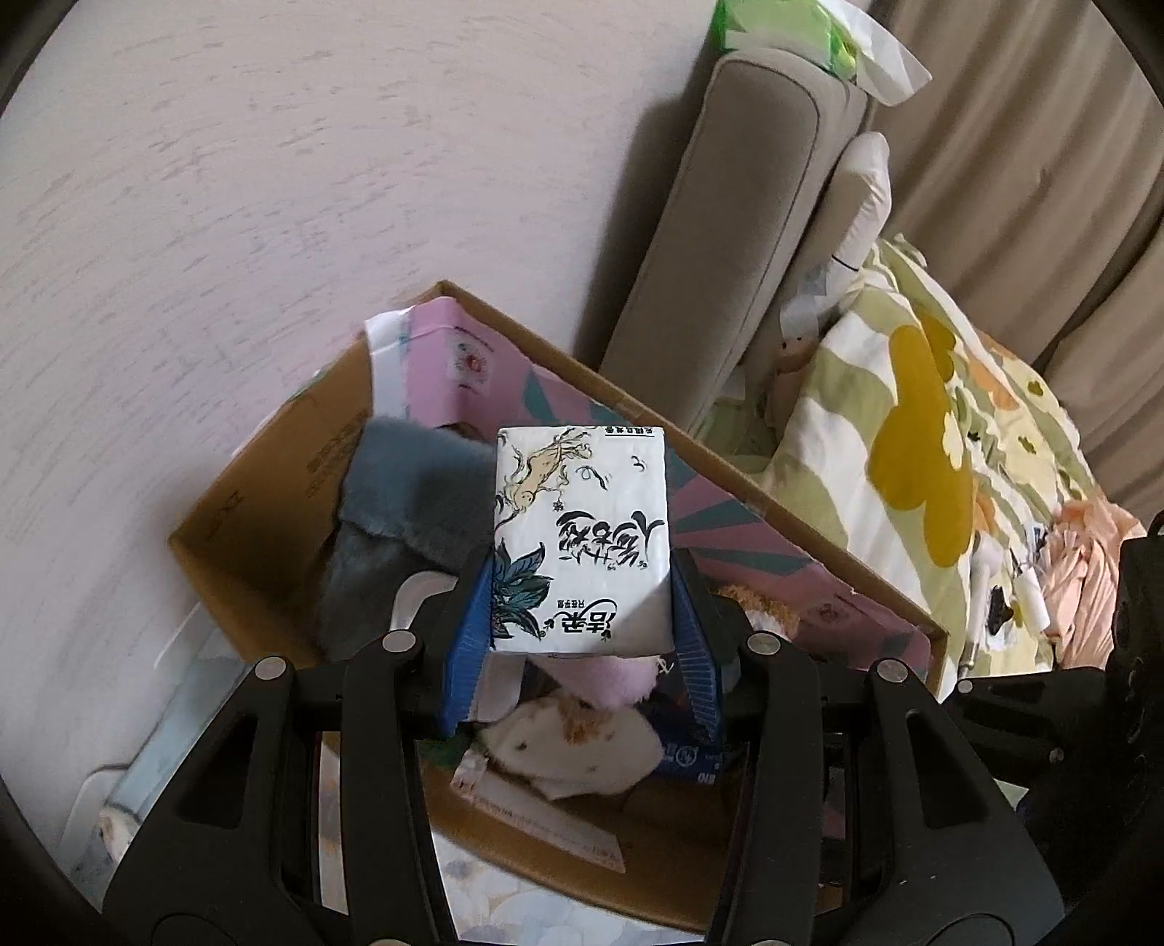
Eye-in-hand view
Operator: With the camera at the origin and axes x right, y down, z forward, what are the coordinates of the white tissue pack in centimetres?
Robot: (0.0, 1.7, 10.9)
